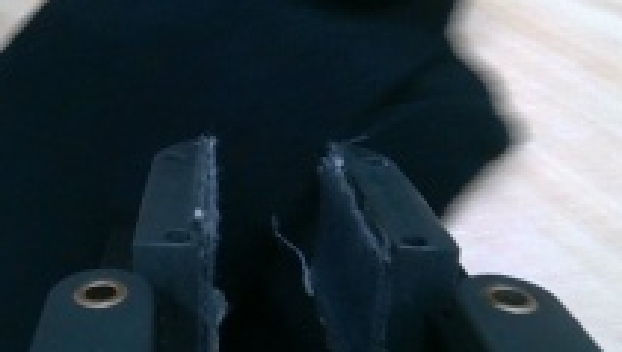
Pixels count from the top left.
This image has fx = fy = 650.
Input: Give an estimate of the distance between the sock at column 241, row 42 and the spot at column 386, row 39. In mm, please. Number only.
Output: 34
Input: What distance is the sock at column 241, row 42 from the camera at? In mm, please. Number only.
Output: 151
Input: What's the spatial distance between the spot at column 505, row 39 and the spot at column 377, row 1? In mm, please. Number only.
Output: 34
Input: From the camera's point of view, which is nearer: the spot at column 137, row 315 or the spot at column 386, row 39?
Output: spot at column 137, row 315
Input: distance camera the spot at column 505, row 39
In mm, please. Number only.
Output: 171
Input: What's the distance between the spot at column 196, row 193 and the spot at column 549, row 149? In mm, please. Number only.
Output: 101
Input: Depth reading at the spot at column 377, row 1? In mm, please. Number only.
Output: 165
Input: What's the distance from my viewpoint to the spot at column 469, row 119? In mm, please. Number only.
Output: 150
